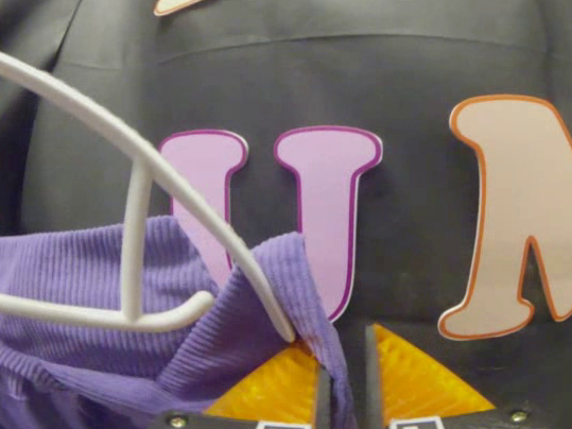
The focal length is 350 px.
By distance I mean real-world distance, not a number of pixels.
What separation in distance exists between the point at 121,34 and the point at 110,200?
0.36m

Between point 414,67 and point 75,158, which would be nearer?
point 414,67

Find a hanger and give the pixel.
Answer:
(130, 222)

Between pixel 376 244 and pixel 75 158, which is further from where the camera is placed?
pixel 75 158

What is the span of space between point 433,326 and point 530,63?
36.3 cm

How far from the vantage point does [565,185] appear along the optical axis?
0.26 meters

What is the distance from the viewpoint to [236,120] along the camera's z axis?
413 mm

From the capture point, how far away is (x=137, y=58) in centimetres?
49.4

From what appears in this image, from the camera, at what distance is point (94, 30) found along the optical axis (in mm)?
517

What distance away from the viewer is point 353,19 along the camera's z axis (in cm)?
35.5

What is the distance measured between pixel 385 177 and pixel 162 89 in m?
0.37

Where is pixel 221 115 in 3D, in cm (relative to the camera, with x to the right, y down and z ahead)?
(-8.8, -14.5, 42.2)

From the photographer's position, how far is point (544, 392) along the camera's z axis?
27.6cm

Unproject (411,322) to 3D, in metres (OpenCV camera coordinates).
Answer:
(0.130, 0.135, 0.332)

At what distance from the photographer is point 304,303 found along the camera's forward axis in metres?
0.11

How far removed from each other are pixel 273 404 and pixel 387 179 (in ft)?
0.98

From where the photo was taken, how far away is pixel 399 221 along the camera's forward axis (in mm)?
336
